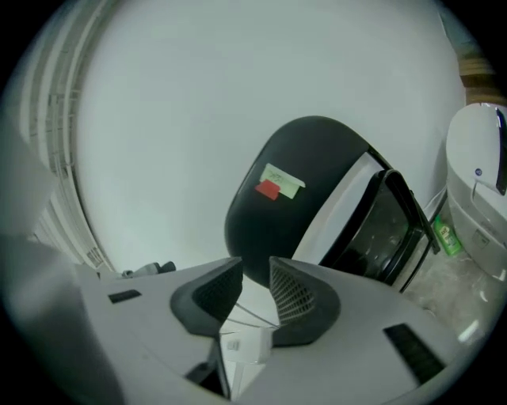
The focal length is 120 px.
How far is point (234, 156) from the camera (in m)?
0.31
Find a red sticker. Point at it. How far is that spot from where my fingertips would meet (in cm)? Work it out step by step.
Where the fingertips would meet: pixel (246, 255), depth ≈ 10.7 cm
Red sticker: pixel (269, 188), depth ≈ 25.7 cm
Ahead = object depth − fingertip depth = 25.7 − 10.7 = 15.0 cm
Right of the fingertips ≈ 4.1 cm
Down from the fingertips ≈ -7.6 cm
Straight-line distance = √(ahead² + right² + down²) = √(15.0² + 4.1² + (-7.6)²) = 17.3 cm
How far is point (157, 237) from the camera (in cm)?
49.6
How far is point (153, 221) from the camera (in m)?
0.46
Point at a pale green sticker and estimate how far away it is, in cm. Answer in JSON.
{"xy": [283, 180], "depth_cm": 25.2}
